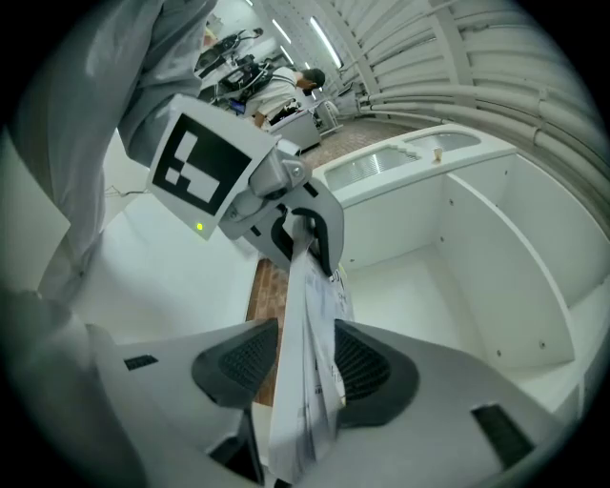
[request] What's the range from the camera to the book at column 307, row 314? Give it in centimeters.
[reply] I'd estimate 10.9 cm.
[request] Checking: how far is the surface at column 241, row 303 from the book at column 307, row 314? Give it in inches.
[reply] My estimate is 24.2 in.
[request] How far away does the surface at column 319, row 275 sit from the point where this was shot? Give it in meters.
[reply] Somewhere near 0.158 m.
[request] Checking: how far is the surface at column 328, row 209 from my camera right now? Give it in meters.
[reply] Roughly 0.130 m.
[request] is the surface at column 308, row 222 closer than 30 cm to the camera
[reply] Yes.
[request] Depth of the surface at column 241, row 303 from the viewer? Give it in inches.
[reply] Maybe 23.7 in.
